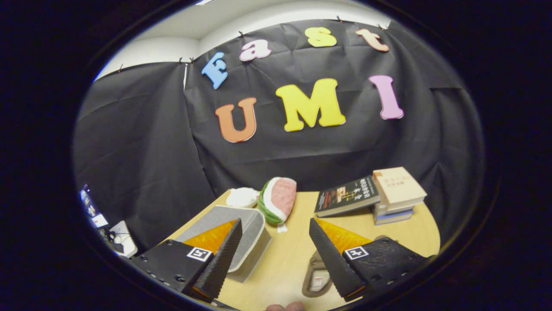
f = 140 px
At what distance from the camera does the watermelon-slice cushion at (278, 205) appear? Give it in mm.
498

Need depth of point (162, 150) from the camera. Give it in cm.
75.5

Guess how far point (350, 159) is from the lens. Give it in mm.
732

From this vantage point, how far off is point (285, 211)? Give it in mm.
488

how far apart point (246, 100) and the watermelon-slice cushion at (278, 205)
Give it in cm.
75.8

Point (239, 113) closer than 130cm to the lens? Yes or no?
Yes

